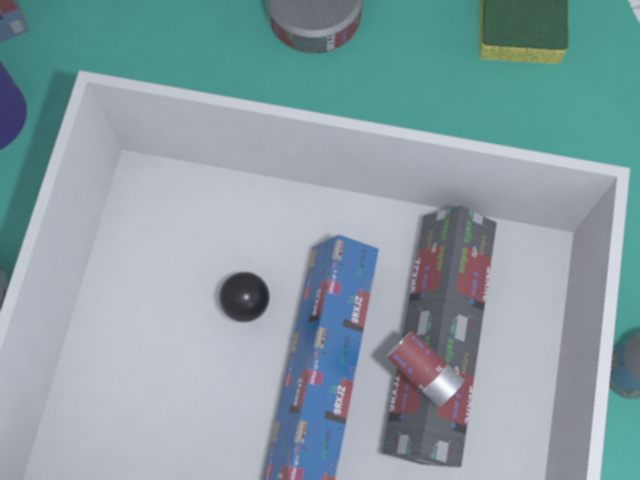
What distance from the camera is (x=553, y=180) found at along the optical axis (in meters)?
0.644

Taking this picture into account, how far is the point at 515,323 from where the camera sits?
0.704 m

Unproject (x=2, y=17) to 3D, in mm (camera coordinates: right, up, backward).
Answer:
(-274, 192, -765)

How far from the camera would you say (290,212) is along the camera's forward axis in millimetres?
736

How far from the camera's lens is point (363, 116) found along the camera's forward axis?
768 millimetres

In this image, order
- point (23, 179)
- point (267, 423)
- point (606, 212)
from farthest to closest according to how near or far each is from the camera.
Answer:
point (23, 179), point (267, 423), point (606, 212)

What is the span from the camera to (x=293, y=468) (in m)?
0.615

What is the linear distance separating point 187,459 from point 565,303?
320 millimetres

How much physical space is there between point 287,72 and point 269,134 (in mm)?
134

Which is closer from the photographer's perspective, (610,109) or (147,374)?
(147,374)

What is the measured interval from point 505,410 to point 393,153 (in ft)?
0.707

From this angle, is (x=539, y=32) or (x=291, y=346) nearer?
(x=291, y=346)

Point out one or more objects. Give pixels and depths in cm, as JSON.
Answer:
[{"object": "battery", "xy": [425, 368], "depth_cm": 60.9}]

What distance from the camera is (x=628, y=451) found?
0.674 meters

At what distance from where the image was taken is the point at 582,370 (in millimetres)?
614

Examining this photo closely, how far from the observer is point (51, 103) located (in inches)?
30.49

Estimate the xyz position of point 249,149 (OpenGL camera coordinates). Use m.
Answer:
(-0.056, 0.072, -0.702)

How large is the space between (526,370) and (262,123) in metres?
0.279
